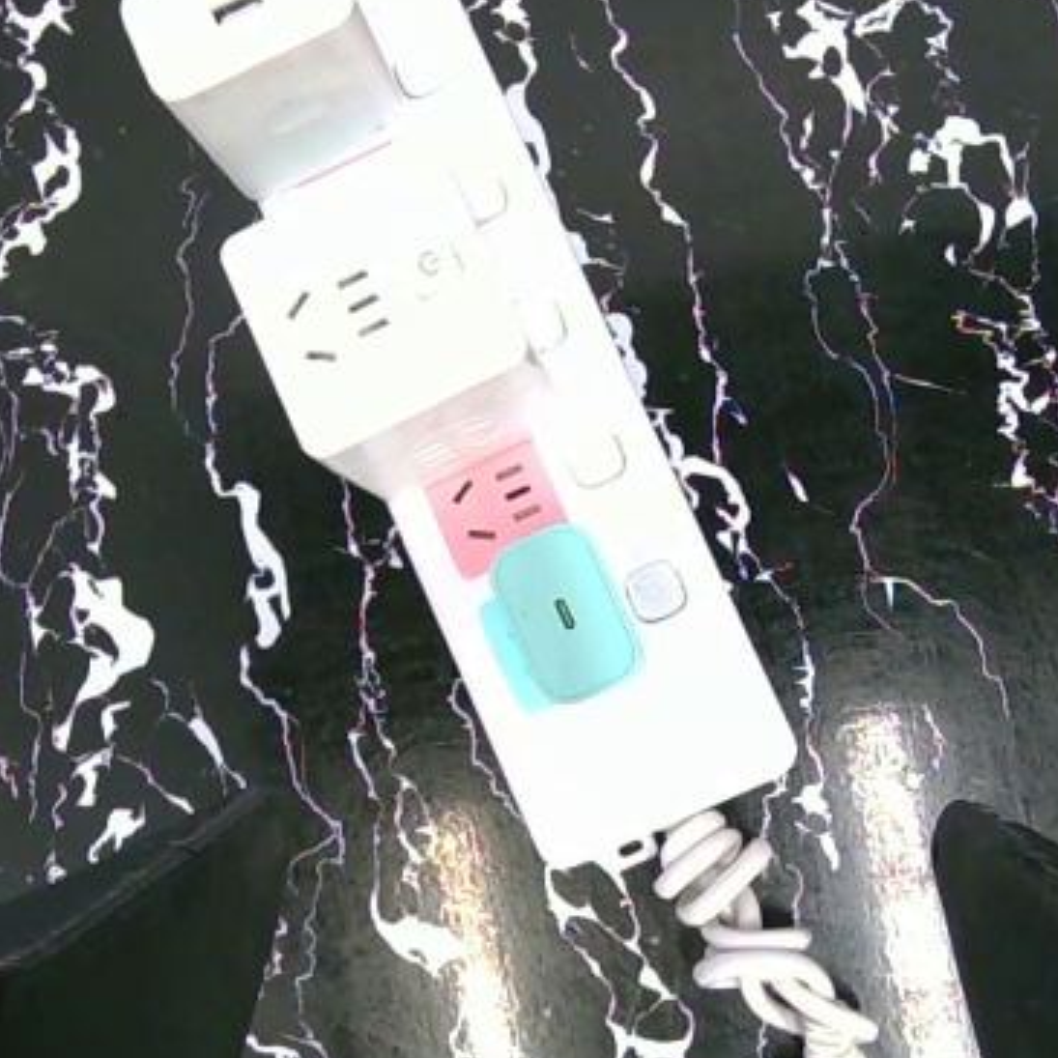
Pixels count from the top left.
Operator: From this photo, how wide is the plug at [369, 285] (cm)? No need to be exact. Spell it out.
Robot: Six centimetres
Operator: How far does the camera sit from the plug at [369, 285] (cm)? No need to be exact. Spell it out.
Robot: Twenty-six centimetres
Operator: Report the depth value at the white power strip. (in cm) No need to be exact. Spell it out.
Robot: Twenty-six centimetres
